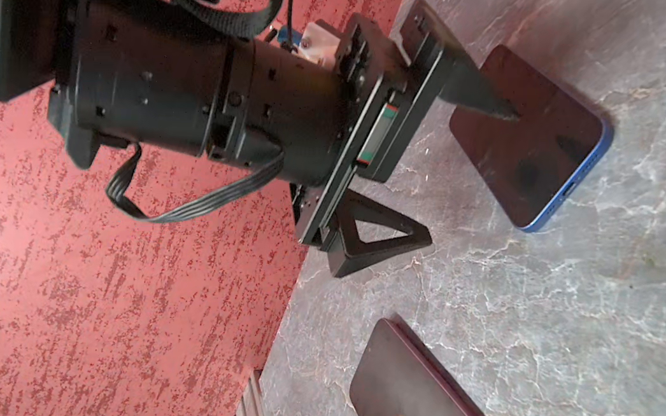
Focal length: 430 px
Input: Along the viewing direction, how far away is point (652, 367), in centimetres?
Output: ~15.2 centimetres
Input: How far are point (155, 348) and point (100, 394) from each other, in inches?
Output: ~3.5 inches
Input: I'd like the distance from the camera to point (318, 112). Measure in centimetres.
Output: ~20.0 centimetres
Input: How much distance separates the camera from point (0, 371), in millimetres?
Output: ~582 millimetres
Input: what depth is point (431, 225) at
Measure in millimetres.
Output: ~342 millimetres
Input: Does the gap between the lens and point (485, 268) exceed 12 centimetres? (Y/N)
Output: Y
